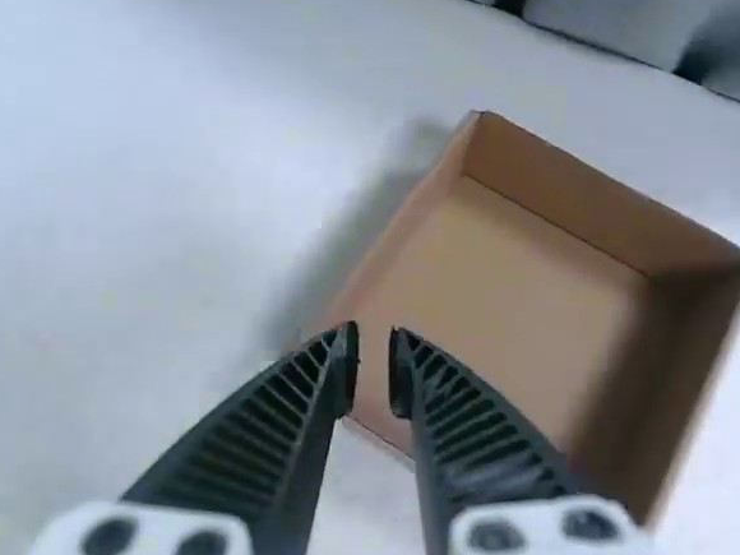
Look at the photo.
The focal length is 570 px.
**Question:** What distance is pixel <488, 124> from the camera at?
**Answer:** 292 mm.

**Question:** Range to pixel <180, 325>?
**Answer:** 288 mm.

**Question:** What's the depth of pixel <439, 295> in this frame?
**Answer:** 304 mm.

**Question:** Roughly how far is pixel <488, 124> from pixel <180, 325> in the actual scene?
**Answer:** 185 mm.

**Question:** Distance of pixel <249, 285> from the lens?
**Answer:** 299 mm.

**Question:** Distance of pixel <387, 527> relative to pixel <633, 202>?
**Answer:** 192 mm.

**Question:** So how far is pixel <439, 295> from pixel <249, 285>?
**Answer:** 99 mm.

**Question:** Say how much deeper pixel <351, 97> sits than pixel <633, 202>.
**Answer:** 78 mm.

